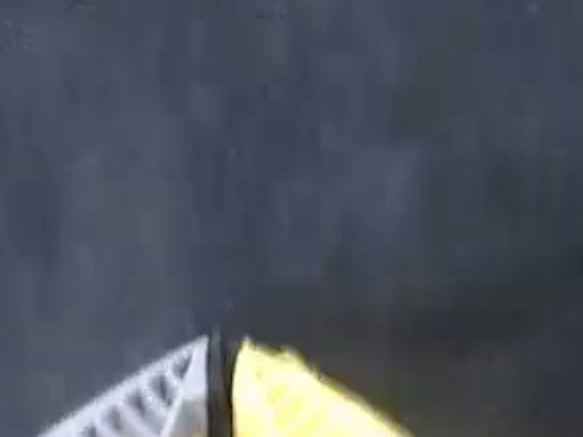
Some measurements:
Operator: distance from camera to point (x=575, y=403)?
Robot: Looks like 12.6 cm.
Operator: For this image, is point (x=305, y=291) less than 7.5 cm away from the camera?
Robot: no
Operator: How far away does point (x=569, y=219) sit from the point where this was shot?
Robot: Roughly 12.8 cm from the viewpoint.
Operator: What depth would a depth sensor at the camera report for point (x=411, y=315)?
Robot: Looks like 12.8 cm.
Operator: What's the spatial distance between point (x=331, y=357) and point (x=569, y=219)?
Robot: Close to 3.8 cm.
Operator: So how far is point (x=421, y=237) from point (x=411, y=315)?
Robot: Somewhere around 1.1 cm.
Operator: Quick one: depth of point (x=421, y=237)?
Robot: Estimated at 12.8 cm.
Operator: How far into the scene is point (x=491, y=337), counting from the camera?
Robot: About 12.7 cm from the camera.
